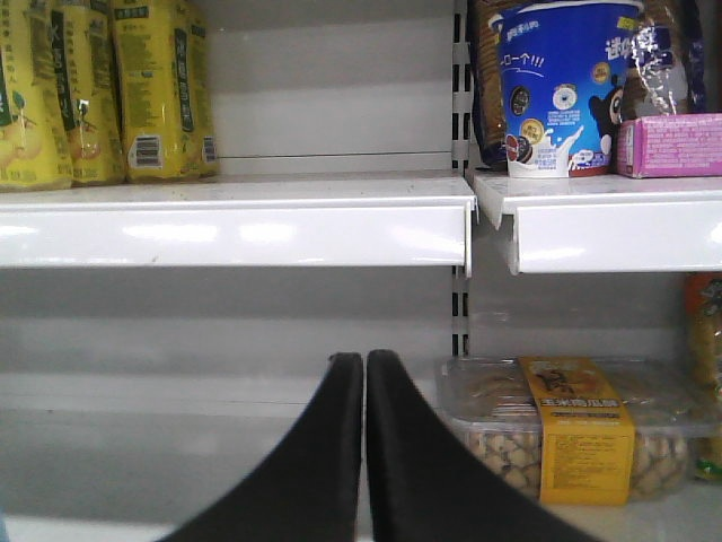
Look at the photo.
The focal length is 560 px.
Need depth of the surface at 354,241 from the camera. I need it in centimetres. A rough figure will do. Answer in JSON. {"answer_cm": 27}
Which one is more distant from the lens: the surface at 267,227 or the surface at 296,166? Answer in JSON. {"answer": "surface at 296,166"}
What's the range from the camera to the surface at 270,516 in centimetres? A rough figure will do. Answer in JSON. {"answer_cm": 6}
what's the gap in depth from the surface at 27,487 to the surface at 44,383
I need it in centimetres. A rough figure will do. Answer in JSON. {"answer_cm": 17}
Can you tell how far the surface at 111,210 is from the camera in centimetres? A rough figure will do. Answer in JSON. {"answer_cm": 29}
